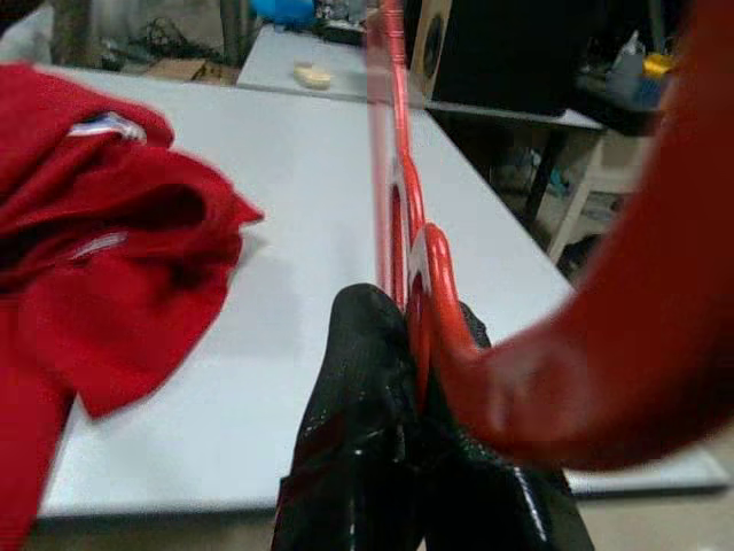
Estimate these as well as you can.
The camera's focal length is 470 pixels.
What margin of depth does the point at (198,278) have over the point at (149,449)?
I'd say 2.7 inches.
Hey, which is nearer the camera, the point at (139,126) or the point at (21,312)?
The point at (21,312) is nearer the lens.
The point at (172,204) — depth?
The depth is 9.8 inches.
